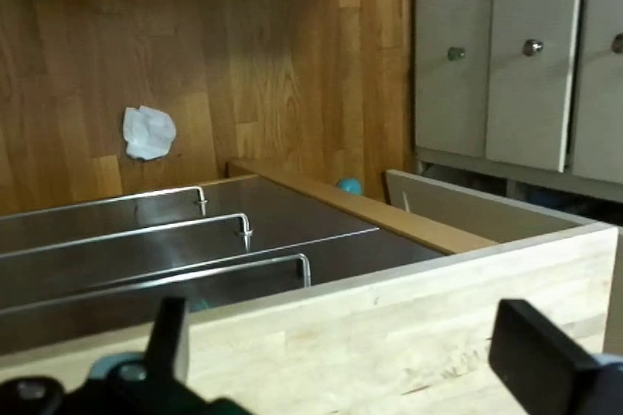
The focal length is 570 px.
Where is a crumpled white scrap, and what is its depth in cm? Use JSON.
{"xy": [148, 134], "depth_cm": 123.7}
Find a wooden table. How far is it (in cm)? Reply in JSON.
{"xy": [321, 380], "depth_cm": 50.0}
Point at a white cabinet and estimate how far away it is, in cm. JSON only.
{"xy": [528, 93], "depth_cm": 106.2}
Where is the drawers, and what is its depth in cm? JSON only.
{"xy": [65, 325], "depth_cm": 50.3}
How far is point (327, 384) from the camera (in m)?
0.50
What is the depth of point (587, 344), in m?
0.59
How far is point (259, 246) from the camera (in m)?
0.71
